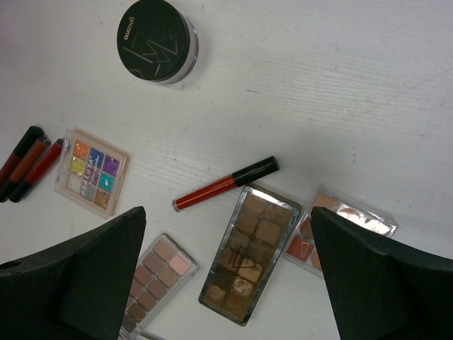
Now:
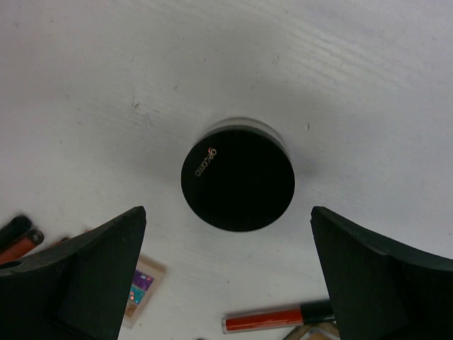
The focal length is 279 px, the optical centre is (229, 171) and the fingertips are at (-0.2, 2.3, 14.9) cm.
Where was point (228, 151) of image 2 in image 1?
[140, 14]
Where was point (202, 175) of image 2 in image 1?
[128, 37]
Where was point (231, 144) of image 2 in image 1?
[141, 10]
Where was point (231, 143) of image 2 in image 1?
[141, 9]
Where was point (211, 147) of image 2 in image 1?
[130, 16]
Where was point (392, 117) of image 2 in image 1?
out of view
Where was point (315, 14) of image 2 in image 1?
out of view
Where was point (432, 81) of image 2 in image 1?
out of view
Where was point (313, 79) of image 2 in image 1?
out of view
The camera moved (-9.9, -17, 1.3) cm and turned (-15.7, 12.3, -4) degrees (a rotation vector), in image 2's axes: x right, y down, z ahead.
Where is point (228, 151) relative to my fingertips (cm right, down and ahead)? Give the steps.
Same point in image 1: (140, 14)
Lens distortion: small
With the camera's turn undone = (140, 14) rotated by (15.7, -12.3, 4) degrees = (53, -149)
Shift in y = -149 - 151 = -300 px
Pixels from centre = -149 - 171 = -320 px
Depth = (focal length · move down - pixels from centre · move ahead) / shift = (279 · (-17) - (-320) · 1.3) / (-300) = (-4743 - (-416)) / (-300) = -4327 / (-300) = 14.4 cm
Right of the camera = (x - centre x) · depth / focal length = (228 - 229) · 14.4 / 279 = -0.1 cm
Down from the camera = (y - centre y) · depth / focal length = (151 - 171) · 14.4 / 279 = -1.0 cm
Offset = (right, down, depth) - fingertips = (-0.1, -1.0, 14.4) - (-0.2, 2.3, 14.9) = (0.1, -3.3, -0.5) cm
If I closed now, would that point be between the fingertips? no
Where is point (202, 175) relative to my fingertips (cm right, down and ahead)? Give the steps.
Same point in image 1: (128, 37)
Lens distortion: small
With the camera's turn undone = (128, 37) rotated by (15.7, -12.3, 4) degrees = (37, -114)
Shift in y = -114 - 175 = -289 px
Pixels from centre = -114 - 171 = -285 px
Depth = (focal length · move down - pixels from centre · move ahead) / shift = (279 · (-17) - (-285) · 1.3) / (-289) = (-4743 - (-370.5)) / (-289) = -4372.5 / (-289) = 15.1 cm
Right of the camera = (x - centre x) · depth / focal length = (202 - 229) · 15.1 / 279 = -1.5 cm
Down from the camera = (y - centre y) · depth / focal length = (175 - 171) · 15.1 / 279 = 0.2 cm
Offset = (right, down, depth) - fingertips = (-1.5, 0.2, 15.1) - (-0.2, 2.3, 14.9) = (-1.3, -2.1, 0.2) cm
If I closed now, would that point be between the fingertips? no
